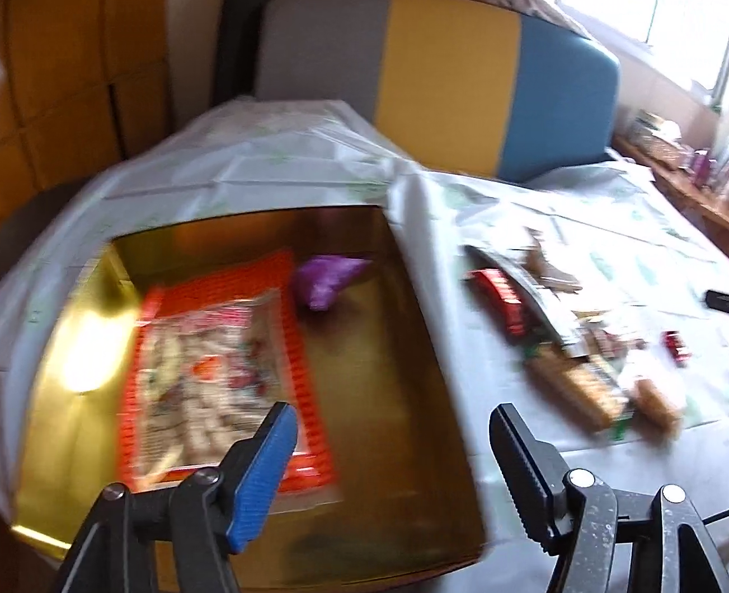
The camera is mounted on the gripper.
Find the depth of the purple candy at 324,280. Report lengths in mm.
The depth is 240 millimetres.
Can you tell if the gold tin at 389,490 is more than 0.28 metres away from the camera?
No.
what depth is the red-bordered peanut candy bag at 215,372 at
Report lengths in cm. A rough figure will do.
21 centimetres, roughly.
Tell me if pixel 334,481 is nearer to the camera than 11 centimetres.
No.
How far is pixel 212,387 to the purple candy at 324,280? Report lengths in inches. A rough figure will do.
Roughly 4 inches in a straight line.
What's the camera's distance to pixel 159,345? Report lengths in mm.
Roughly 230 millimetres.
